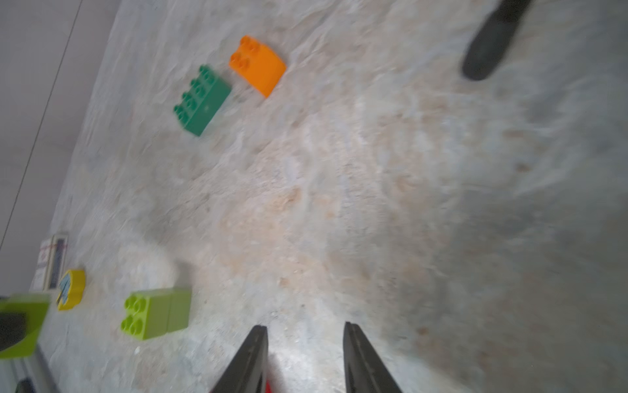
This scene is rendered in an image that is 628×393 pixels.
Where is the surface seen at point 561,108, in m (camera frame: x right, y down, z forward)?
(0.126, -0.045, 0.108)

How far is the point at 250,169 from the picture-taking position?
0.206 metres

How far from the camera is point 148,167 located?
303mm

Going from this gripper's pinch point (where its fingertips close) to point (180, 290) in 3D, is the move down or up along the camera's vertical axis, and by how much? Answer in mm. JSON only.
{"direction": "down", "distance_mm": 25}

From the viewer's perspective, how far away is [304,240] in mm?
165

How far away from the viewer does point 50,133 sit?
0.484 metres

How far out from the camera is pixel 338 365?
13.9 centimetres

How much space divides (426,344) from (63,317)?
516mm

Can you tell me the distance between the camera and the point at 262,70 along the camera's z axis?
19.7 centimetres

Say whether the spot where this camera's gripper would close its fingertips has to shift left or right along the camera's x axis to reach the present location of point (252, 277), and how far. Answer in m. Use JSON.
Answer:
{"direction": "left", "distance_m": 0.043}

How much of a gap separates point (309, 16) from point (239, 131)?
0.386 feet

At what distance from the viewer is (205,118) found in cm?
24.5

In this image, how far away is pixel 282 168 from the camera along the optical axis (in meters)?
0.187

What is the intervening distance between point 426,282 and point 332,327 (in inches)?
2.50

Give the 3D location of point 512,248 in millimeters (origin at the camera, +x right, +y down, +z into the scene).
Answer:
(103, 18, 108)

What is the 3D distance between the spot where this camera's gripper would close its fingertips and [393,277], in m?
0.066

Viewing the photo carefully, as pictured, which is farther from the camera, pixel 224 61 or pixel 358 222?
pixel 224 61

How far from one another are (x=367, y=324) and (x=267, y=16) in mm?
281

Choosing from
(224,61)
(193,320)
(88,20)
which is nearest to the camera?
(193,320)

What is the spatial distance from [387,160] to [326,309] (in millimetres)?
101

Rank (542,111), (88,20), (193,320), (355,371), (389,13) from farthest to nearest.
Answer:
1. (88,20)
2. (193,320)
3. (389,13)
4. (542,111)
5. (355,371)

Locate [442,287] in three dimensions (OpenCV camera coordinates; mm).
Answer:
(75, 40, 119)

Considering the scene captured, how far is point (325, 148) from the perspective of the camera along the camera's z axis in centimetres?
17.0

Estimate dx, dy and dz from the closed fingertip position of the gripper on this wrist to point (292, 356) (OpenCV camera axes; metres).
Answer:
(-0.008, 0.047, 0.060)

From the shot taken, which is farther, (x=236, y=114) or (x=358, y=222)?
(x=236, y=114)

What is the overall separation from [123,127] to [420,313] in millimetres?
475

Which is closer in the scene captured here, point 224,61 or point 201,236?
point 201,236
